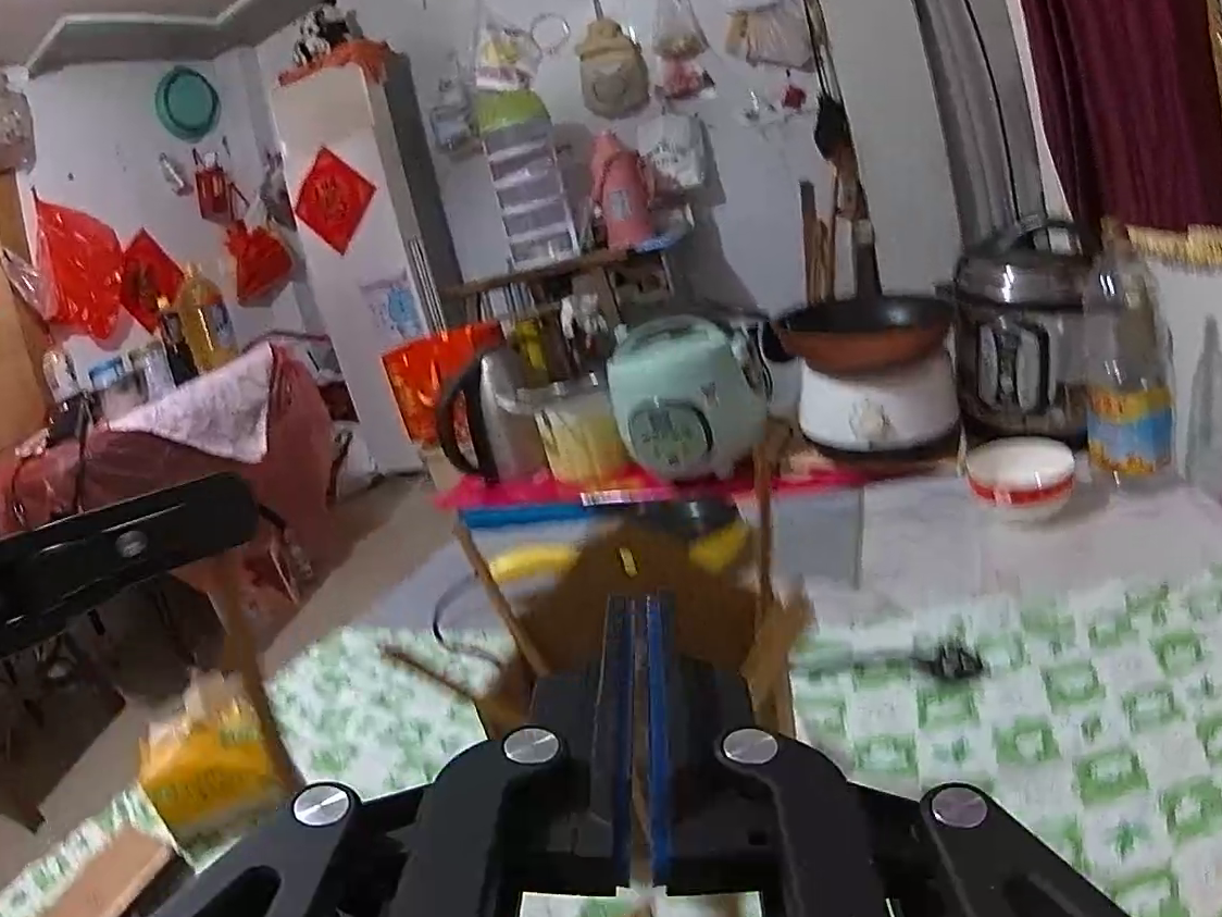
Which sits further from the lens, the mint-green rice cooker or the green-and-white checked tablecloth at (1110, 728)? Reply in plain English. Between the green-and-white checked tablecloth and the mint-green rice cooker, the greater distance from the camera belongs to the mint-green rice cooker.
Before the grasp: does the mint-green rice cooker fit within a 0.1 m grip aperture? Return a boolean. false
What distance separates the green-and-white checked tablecloth from the mint-green rice cooker at (686, 412) in meters? Reply in plain English. The actual distance between the green-and-white checked tablecloth and the mint-green rice cooker is close to 0.641 m.
